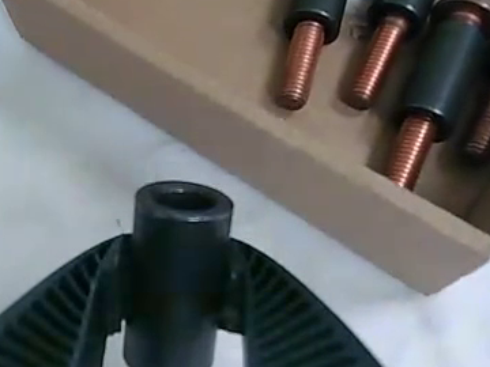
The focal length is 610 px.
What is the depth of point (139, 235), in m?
0.121
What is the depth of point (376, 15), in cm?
19.9
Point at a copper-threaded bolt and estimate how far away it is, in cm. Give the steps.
Pixel: (389, 33)
Opposite edges: (354, 108), (397, 17)
Size in the image = sqrt((397 - 354)**2 + (108 - 17)**2) = 101 px
Physical size ~ 3.2 cm
Distance from the camera = focal length * physical size / size in the image = 610 * 3.2 / 101 = 19.3 cm
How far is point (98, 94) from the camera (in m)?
0.199
